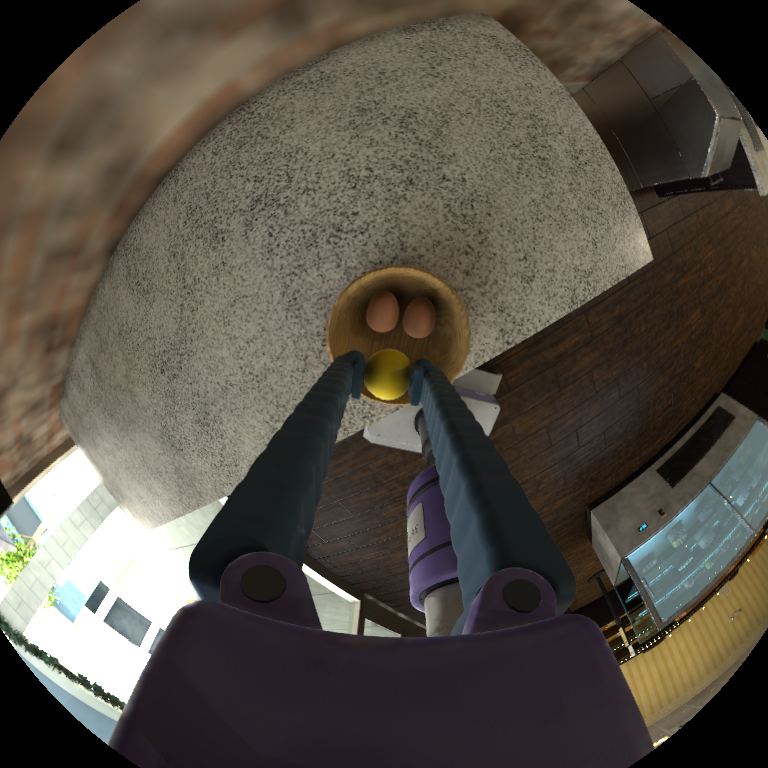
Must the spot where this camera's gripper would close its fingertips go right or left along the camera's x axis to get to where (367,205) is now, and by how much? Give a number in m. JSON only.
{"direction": "left", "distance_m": 0.027}

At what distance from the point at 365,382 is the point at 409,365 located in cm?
5.2

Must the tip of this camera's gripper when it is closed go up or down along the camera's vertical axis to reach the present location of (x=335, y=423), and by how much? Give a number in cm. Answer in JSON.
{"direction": "down", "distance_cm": 3.1}

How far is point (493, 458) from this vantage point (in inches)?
4.31

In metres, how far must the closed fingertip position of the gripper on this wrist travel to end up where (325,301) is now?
0.165

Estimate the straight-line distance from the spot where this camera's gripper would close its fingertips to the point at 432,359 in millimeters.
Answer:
112

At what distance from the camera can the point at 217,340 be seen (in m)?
0.409

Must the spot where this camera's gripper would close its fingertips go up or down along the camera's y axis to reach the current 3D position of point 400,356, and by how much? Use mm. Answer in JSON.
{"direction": "up", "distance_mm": 22}

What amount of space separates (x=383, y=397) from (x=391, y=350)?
0.174 feet

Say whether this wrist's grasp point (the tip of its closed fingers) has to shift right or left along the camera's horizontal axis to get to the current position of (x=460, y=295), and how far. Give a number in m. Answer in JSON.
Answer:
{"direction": "right", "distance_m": 0.107}

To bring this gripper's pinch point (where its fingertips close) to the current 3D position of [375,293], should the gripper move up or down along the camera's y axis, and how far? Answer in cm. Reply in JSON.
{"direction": "up", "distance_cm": 11.6}

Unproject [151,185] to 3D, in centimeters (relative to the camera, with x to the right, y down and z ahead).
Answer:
(-43.5, -37.1, 28.0)

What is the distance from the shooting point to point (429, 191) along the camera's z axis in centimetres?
31.7

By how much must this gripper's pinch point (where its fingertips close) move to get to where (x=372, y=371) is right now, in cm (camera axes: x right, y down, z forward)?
(-1.6, -0.6, -1.2)

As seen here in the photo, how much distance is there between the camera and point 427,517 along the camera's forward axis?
0.576m

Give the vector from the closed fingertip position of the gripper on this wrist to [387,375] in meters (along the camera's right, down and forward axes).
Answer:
(0.000, -0.001, -0.016)

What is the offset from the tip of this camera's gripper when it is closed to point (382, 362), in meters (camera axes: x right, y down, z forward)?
(-0.005, -0.015, -0.014)

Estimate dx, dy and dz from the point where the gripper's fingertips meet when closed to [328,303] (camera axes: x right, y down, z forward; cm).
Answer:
(-8.5, -11.0, 8.1)

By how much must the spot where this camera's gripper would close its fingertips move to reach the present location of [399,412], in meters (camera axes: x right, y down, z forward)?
(0.064, 0.131, 0.881)

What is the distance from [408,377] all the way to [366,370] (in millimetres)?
46
